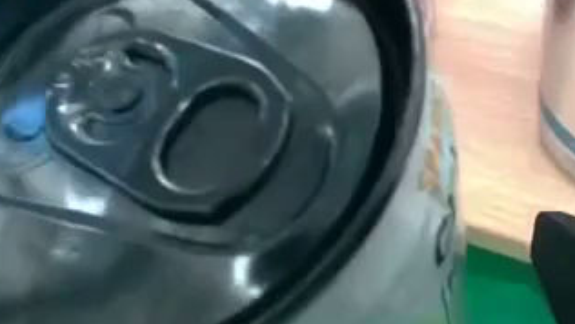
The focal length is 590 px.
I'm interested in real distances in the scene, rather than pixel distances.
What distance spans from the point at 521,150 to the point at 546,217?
7.0 centimetres

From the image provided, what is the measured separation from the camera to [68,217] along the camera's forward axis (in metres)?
0.062

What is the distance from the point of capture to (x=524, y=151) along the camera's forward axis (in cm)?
17.0

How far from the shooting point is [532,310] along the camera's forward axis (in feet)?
0.625

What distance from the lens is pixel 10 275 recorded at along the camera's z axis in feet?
0.203

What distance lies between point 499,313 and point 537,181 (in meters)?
0.053

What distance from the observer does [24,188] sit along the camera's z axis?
2.56 inches

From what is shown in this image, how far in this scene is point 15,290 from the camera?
0.061 m

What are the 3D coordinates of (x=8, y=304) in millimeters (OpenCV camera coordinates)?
(-29, 15, 61)

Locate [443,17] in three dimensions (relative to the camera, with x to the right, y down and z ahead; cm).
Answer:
(5.4, -5.0, 20.4)

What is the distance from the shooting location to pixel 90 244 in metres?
0.060

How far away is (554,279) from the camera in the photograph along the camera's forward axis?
0.336 ft

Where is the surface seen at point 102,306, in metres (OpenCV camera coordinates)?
(-0.018, 0.014, 0.058)

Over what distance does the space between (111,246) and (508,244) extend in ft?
0.416

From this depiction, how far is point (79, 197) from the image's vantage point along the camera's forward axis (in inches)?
2.47

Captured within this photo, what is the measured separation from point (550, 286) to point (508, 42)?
11.1 centimetres
